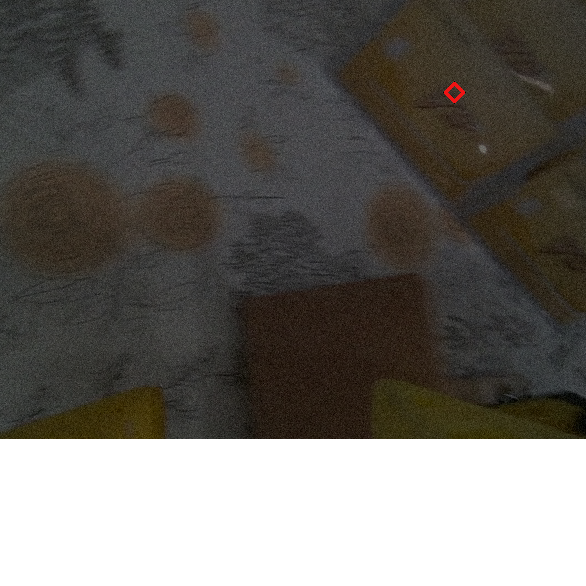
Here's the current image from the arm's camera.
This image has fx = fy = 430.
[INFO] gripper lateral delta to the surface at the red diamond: Right: 8.4 centimetres
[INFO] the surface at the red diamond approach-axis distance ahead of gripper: 13.1 centimetres
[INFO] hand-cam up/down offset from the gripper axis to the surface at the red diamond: Up: 5.1 centimetres
